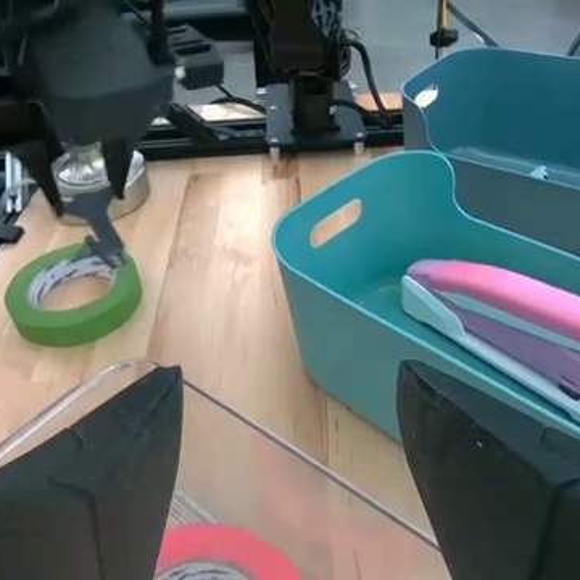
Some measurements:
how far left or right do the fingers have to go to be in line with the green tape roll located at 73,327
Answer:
left 0.155 m
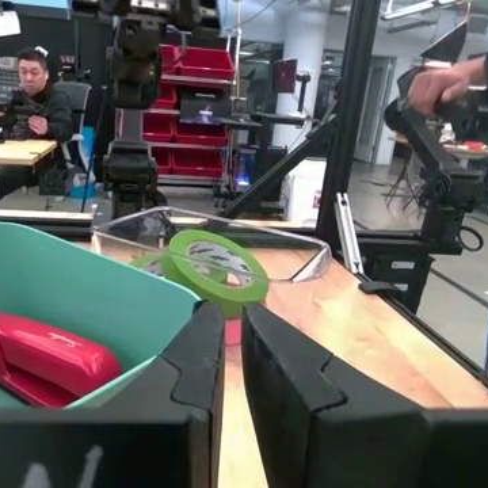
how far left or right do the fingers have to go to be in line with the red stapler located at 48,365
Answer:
left 0.121 m
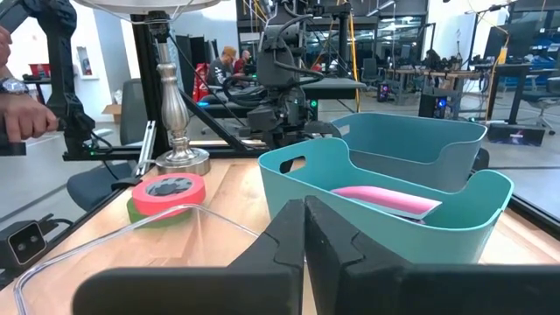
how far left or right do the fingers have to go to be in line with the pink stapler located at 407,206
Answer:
right 0.151 m
